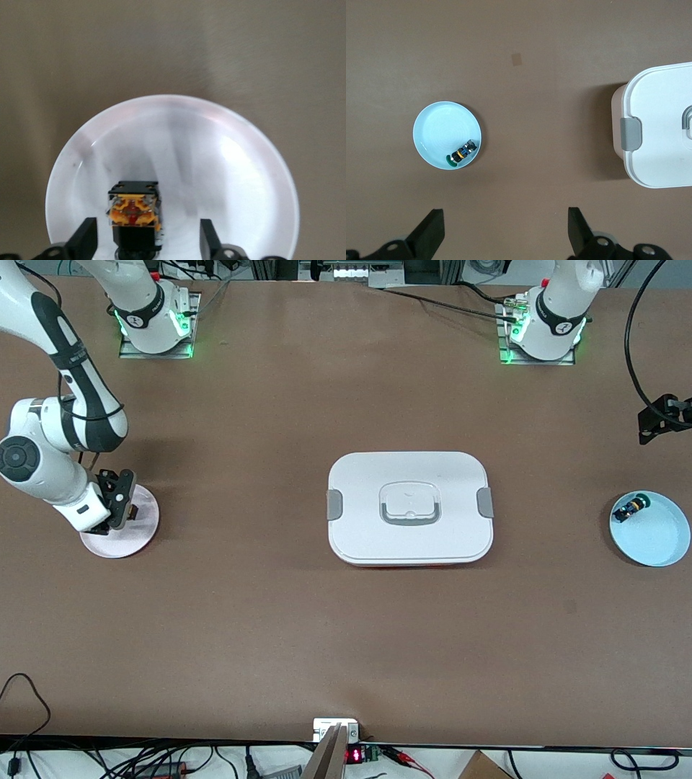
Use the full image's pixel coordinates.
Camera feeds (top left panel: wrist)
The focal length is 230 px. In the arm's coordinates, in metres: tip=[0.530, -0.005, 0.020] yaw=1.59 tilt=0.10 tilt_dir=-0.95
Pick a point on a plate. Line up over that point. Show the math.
Plate: pixel (236, 179)
Spot straight below the gripper: (150, 229)
Offset right in the image ≈ 0.062 m
Offset up in the image ≈ 0.031 m
Image right, in the arm's axes = (cos(yaw), sin(yaw)) = (cos(1.59), sin(1.59)) = (-0.019, 1.000)
Image up, in the arm's axes = (-sin(yaw), cos(yaw)) = (-1.000, -0.019)
Move = offset right * image right + offset up * image up = 0.062 * (-0.019, 1.000) + 0.031 * (-1.000, -0.019) = (-0.032, 0.061) m
New position = tip + move = (0.530, -0.005) + (-0.032, 0.061) = (0.498, 0.056) m
Length of the move = sqrt((-0.032)^2 + 0.061^2) = 0.069 m
Lined up before moving (within 0.02 m)? 0.069 >= 0.02, so no
